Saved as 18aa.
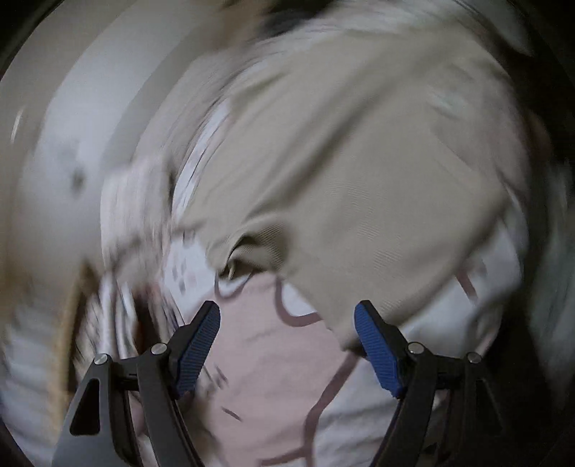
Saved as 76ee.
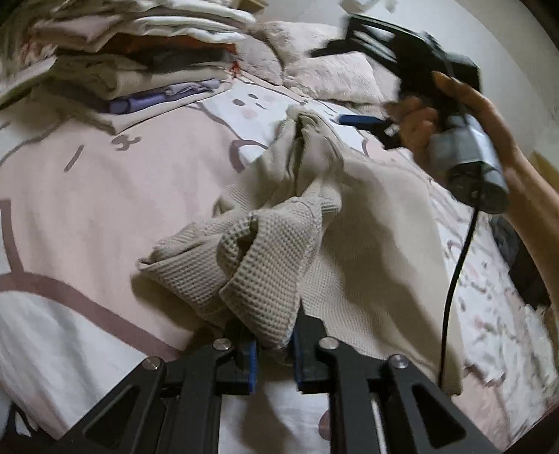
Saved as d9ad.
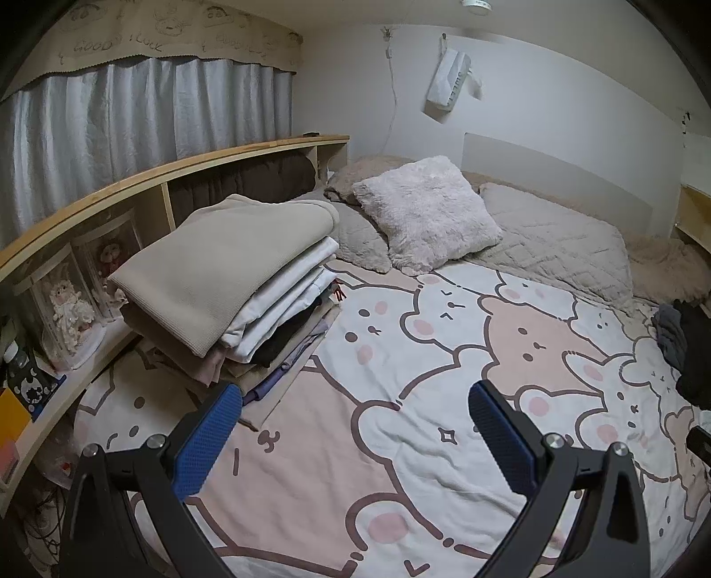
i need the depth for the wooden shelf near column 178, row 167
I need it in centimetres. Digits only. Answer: 42.5
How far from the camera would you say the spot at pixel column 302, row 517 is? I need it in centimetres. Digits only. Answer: 23.6
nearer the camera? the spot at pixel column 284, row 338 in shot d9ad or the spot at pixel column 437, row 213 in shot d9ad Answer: spot at pixel column 284, row 338 in shot d9ad
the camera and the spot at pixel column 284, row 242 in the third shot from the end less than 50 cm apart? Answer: yep
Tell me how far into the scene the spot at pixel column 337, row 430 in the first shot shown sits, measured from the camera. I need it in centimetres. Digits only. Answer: 11.7
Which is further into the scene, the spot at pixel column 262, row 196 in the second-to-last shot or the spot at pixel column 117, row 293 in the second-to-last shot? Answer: spot at pixel column 262, row 196 in the second-to-last shot
